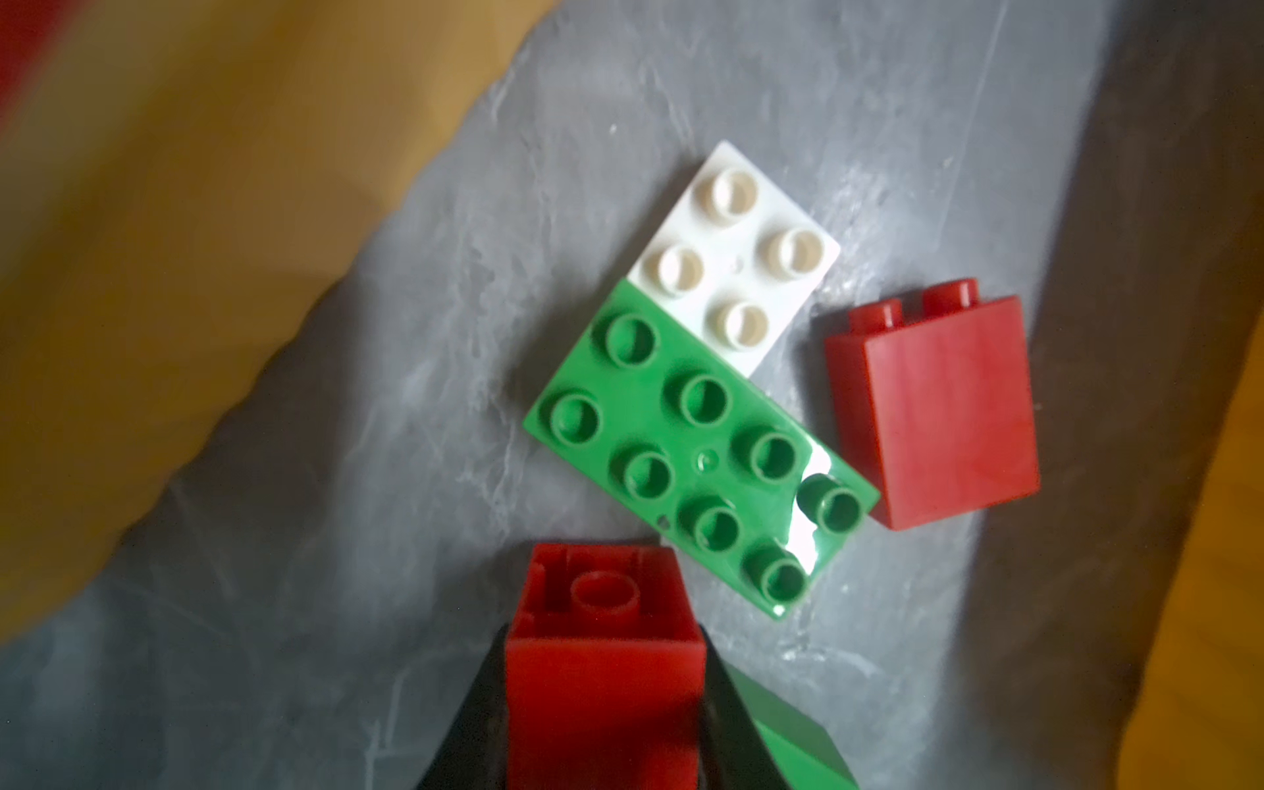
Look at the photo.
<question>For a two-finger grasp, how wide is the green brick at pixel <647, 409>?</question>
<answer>~1.2 inches</answer>
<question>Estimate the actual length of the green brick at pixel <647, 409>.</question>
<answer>~2.5 inches</answer>
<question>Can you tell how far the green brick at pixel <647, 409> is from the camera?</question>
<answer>~3.3 inches</answer>
